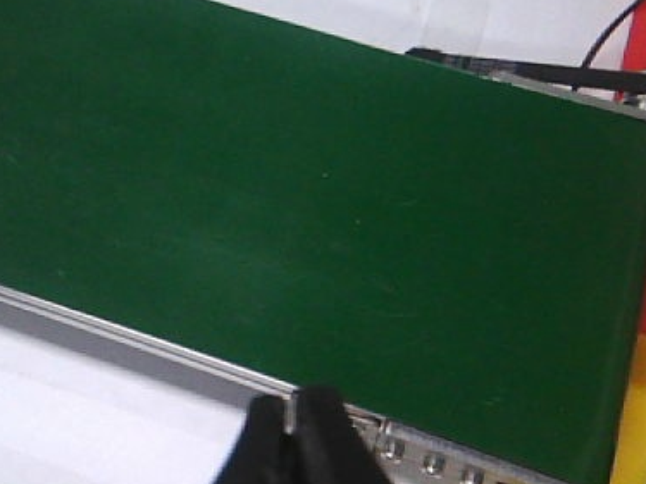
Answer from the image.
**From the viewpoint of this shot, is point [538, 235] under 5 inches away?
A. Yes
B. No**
B

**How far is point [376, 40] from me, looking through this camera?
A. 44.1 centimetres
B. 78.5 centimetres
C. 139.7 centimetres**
A

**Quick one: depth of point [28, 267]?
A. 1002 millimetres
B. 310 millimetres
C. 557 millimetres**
B

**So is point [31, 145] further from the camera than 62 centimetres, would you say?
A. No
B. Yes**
A

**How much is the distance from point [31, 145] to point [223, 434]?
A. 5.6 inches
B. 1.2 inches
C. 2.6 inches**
A

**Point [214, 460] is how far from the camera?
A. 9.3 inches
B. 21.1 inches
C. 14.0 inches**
C

